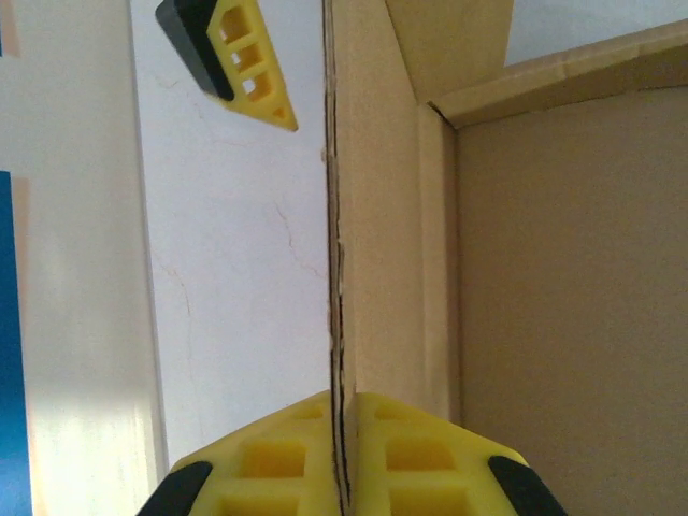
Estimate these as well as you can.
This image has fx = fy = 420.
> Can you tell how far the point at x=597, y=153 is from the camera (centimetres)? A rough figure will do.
approximately 24 centimetres
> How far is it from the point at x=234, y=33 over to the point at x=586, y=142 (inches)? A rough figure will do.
approximately 8 inches
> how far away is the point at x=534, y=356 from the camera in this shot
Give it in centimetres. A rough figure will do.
approximately 26 centimetres
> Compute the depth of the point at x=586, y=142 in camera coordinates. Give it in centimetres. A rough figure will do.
approximately 24 centimetres
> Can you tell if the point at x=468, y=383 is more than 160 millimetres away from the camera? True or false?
true
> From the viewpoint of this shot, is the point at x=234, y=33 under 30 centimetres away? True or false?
true
